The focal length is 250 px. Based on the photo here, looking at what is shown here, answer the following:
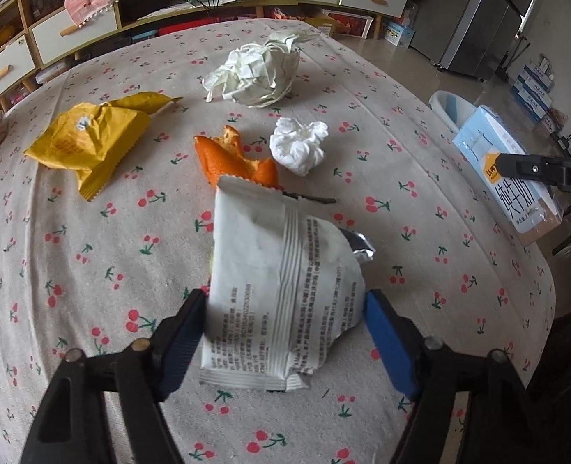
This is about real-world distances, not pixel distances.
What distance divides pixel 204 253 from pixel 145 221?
44 mm

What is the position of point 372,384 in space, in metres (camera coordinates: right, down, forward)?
(0.045, 0.079, 0.108)

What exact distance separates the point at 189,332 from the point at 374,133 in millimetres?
195

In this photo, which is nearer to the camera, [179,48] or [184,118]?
[184,118]

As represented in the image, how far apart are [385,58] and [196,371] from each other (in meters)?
1.47

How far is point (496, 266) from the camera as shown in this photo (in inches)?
5.78

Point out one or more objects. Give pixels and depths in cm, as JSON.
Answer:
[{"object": "white snack wrapper", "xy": [280, 287], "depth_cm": 10.1}, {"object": "crumpled pale paper bag", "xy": [259, 73], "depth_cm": 15.7}, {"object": "cherry-print tablecloth", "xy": [91, 258], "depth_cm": 11.8}, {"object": "yellow wrapper", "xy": [87, 143], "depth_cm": 13.7}, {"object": "white tissue ball", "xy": [300, 145], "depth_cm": 15.1}]

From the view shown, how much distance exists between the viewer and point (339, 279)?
0.11 m

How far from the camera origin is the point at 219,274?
0.10 m

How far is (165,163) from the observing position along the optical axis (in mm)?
154

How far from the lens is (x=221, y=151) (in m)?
0.14

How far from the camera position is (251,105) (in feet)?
0.59

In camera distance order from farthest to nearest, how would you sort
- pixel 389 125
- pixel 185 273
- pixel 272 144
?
pixel 389 125
pixel 272 144
pixel 185 273

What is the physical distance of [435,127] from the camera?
225 mm

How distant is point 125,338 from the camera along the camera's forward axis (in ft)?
0.34

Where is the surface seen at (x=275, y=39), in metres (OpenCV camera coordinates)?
(-0.008, -0.165, 0.171)

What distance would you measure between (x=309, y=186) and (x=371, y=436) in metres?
0.15

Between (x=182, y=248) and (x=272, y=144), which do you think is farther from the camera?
(x=272, y=144)
